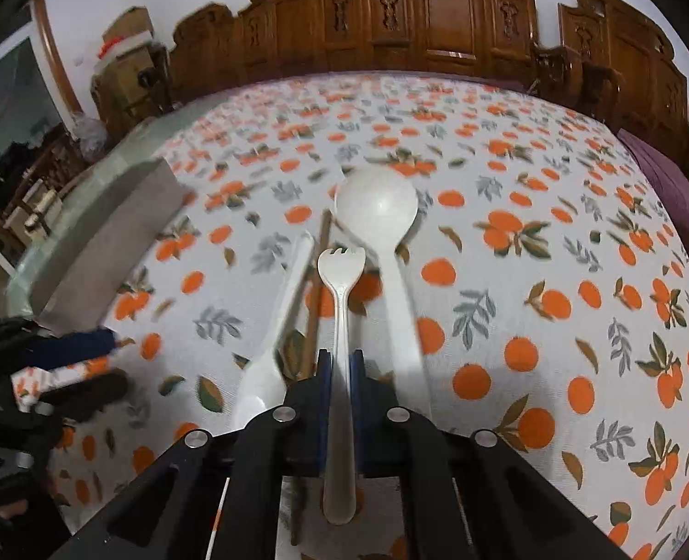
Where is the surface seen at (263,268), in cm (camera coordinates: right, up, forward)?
(-5.4, 0.8, 18.6)

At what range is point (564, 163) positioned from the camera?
0.735 feet

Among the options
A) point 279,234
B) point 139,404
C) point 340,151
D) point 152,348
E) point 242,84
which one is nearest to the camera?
point 139,404

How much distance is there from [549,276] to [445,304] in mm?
78

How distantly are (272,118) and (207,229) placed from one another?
0.26 meters

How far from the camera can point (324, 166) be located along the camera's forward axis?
0.835 ft

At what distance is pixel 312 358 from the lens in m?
0.14

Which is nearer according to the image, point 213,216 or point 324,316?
point 324,316

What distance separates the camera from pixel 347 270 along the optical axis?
154 millimetres

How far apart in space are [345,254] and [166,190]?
0.21 meters

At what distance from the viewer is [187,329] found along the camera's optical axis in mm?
165

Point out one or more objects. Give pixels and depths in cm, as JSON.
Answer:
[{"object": "tray", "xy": [107, 255], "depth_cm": 18.4}, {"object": "large white spoon", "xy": [382, 236], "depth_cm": 17.5}, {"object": "chopstick", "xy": [316, 302], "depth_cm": 16.2}, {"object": "smaller white spoon", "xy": [273, 338], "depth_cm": 14.7}, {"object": "white fork", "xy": [341, 291], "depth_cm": 14.4}]

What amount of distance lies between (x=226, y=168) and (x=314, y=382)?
291 mm

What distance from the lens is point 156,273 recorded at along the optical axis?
205mm

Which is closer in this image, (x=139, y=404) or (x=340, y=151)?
(x=139, y=404)

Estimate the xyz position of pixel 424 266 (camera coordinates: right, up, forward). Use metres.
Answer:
(0.048, 0.008, 0.167)

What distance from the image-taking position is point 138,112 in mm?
1234

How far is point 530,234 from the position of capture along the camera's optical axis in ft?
0.56
